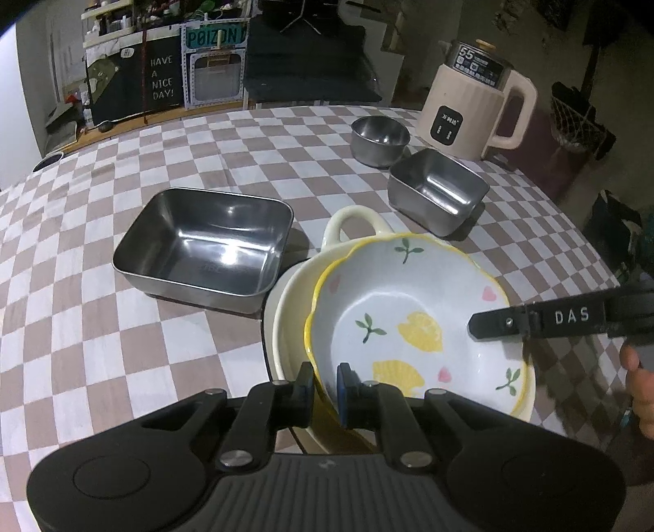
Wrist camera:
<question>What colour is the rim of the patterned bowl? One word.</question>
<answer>yellow</answer>
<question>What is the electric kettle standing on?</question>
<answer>the checkered tablecloth</answer>
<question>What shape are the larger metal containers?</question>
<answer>rectangular with rounded corners</answer>
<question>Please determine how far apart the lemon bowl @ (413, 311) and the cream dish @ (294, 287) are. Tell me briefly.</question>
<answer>9.1 cm or so.</answer>
